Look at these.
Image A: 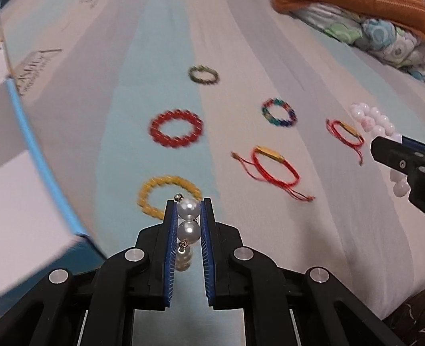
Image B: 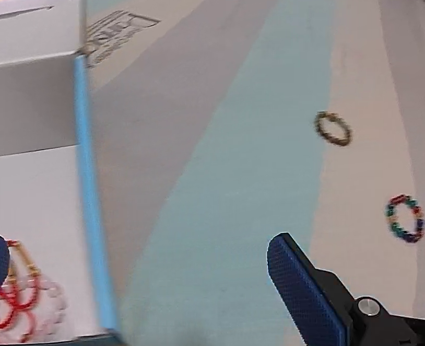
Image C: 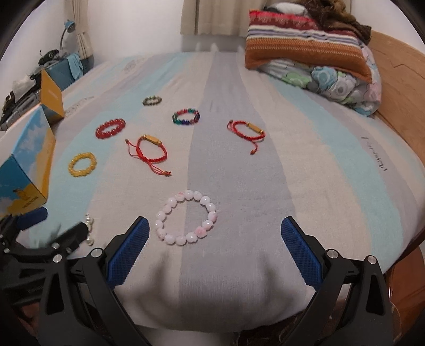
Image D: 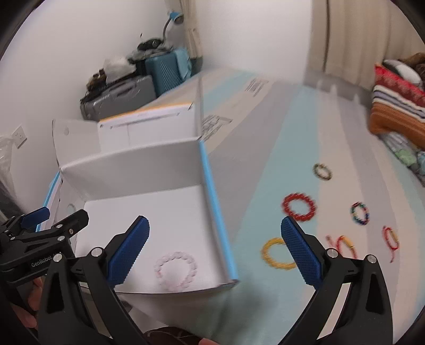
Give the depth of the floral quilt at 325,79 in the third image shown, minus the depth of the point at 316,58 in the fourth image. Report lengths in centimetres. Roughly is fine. -16 cm.
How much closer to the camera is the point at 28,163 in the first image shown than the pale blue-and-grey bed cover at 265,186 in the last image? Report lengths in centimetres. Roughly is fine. 9 cm.
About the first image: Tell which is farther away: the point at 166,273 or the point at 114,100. The point at 114,100.
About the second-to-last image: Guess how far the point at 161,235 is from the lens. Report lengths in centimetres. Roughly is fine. 17 cm.
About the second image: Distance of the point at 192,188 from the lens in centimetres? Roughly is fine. 33 cm.
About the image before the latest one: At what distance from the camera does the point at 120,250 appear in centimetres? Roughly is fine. 7 cm.
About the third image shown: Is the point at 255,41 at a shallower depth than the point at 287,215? No.
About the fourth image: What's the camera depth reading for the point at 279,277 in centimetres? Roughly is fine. 22 cm.
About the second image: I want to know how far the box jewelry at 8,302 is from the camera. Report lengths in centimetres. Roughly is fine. 22 cm.
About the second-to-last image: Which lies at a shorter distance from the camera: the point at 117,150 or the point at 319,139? The point at 117,150.
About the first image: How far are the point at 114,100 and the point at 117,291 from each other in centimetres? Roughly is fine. 37 cm.
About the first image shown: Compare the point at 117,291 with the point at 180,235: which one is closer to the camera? The point at 117,291.
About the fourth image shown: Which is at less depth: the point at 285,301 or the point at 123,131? The point at 285,301.
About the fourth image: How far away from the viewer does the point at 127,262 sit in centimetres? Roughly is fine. 7 cm.
